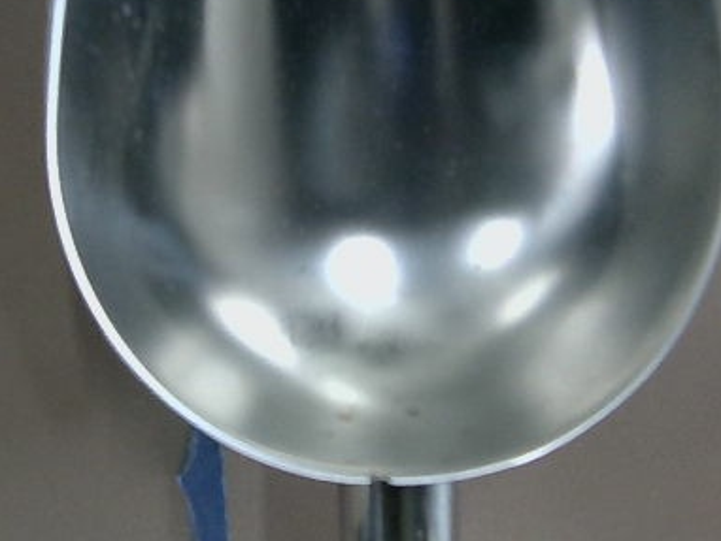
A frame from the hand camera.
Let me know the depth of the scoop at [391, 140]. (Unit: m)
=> 0.142
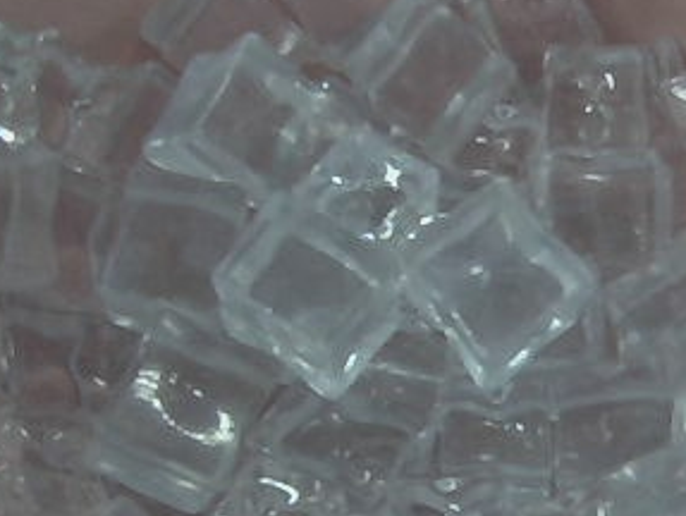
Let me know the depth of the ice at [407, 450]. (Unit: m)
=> 0.187
